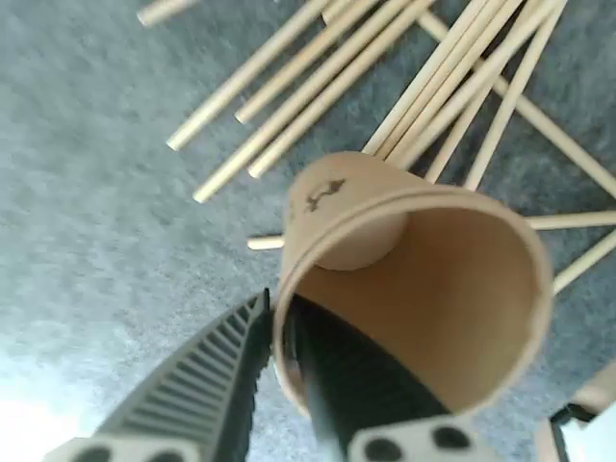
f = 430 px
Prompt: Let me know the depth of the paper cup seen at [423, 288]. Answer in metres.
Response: 0.173 meters

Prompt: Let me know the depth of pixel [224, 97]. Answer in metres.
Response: 0.200 meters

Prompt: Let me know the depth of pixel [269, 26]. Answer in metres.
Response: 0.191 meters

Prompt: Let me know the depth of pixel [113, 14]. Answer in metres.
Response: 0.196 meters

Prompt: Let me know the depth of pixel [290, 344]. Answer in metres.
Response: 0.117 meters

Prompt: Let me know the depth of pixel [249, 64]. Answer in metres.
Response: 0.194 meters

